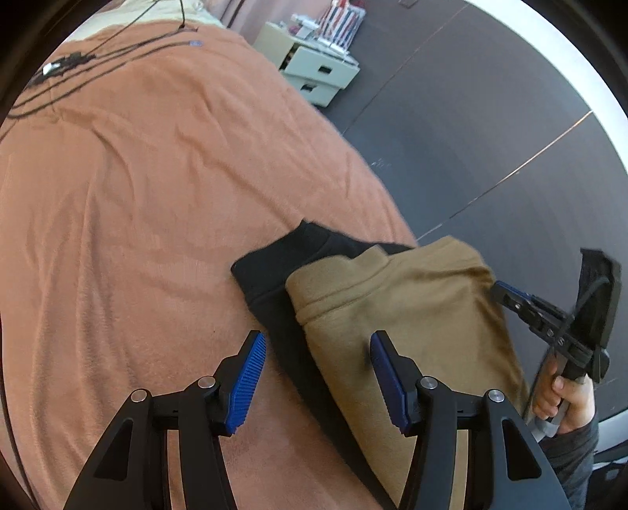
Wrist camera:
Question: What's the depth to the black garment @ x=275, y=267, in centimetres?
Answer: Maybe 15.7 centimetres.

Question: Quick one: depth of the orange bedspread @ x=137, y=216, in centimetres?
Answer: Close to 13.9 centimetres.

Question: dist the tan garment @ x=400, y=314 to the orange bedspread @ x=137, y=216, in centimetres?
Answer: Somewhere around 20.4 centimetres.

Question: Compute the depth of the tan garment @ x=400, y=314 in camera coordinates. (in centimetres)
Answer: Estimated at 16.2 centimetres.

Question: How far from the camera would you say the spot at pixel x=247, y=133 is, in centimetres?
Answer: That's 21.0 centimetres.

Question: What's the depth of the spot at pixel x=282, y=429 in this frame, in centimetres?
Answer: 12.8 centimetres, roughly.

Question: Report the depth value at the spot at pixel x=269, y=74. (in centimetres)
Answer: The depth is 25.3 centimetres.

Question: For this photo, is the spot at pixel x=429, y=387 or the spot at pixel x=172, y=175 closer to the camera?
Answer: That's the spot at pixel x=429, y=387.

